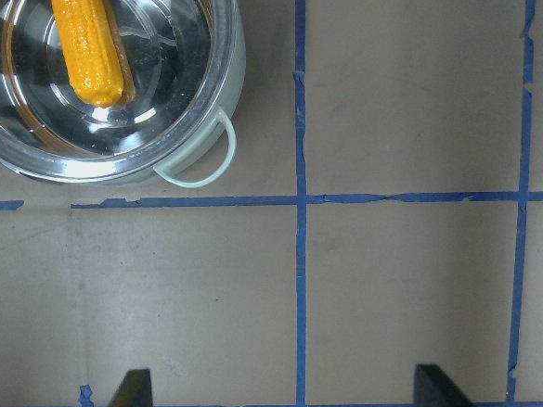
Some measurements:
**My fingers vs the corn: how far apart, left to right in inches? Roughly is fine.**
left: 6 inches

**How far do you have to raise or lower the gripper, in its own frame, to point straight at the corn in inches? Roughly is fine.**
up: 6 inches

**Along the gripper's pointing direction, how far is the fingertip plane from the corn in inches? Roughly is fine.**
9 inches

